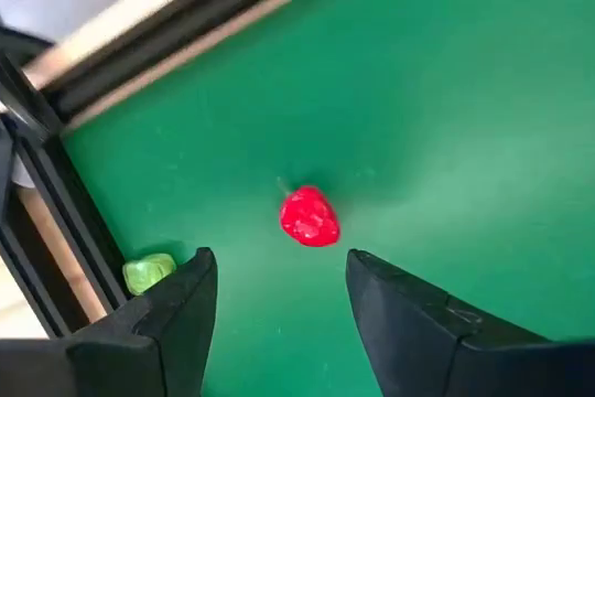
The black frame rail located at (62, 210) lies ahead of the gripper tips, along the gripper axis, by 12.3 cm.
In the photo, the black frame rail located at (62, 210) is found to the left of the gripper.
